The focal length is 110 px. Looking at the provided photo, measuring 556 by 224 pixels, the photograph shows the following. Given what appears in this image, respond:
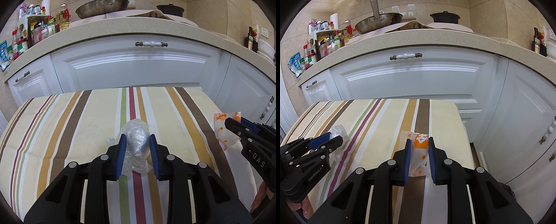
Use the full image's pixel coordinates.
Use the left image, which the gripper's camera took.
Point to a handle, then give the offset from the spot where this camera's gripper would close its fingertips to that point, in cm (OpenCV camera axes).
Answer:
[151,44], offset (4.5, -26.5, 18.1)

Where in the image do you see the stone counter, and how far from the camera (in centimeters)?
(121, 29), 26.5 centimeters

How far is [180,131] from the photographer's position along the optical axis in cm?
19.0

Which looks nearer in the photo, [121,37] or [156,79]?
[121,37]

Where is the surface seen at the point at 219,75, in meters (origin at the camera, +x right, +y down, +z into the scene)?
(0.460, -0.207, 0.456)

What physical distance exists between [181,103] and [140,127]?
17.4 centimetres

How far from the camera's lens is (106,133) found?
188 mm

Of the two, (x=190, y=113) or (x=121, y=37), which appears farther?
(x=121, y=37)

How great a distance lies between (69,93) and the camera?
0.974ft

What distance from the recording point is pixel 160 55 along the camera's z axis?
1.218ft

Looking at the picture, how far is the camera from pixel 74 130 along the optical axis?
189 millimetres

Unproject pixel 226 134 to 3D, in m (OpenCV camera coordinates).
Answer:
(0.135, 0.035, 0.119)

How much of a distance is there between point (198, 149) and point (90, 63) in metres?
0.418

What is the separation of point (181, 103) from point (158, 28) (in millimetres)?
268

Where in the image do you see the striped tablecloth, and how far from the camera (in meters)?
[69,129], 0.191 meters

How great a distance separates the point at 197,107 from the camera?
0.789 ft

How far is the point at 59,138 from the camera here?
0.171 metres

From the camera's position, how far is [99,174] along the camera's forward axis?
0.057 m

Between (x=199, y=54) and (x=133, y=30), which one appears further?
(x=199, y=54)

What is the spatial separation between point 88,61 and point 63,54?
107 mm
